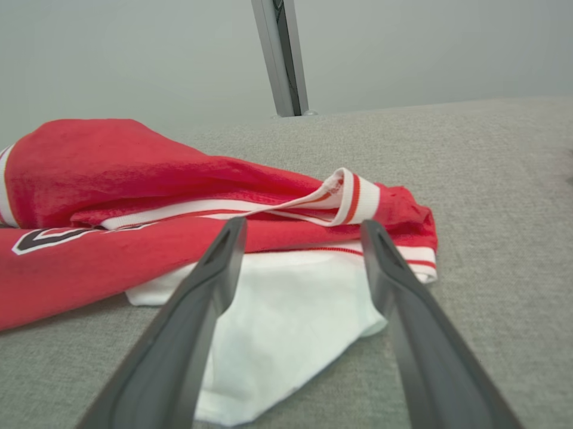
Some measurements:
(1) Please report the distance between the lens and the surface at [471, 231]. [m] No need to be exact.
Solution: 0.15 m
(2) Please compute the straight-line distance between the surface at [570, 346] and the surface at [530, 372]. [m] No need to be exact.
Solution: 0.02 m
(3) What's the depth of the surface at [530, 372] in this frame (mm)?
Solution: 100 mm
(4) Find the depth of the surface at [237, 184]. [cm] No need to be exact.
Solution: 17 cm
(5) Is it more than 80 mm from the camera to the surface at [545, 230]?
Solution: yes
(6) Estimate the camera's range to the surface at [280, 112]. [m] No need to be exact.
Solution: 0.64 m
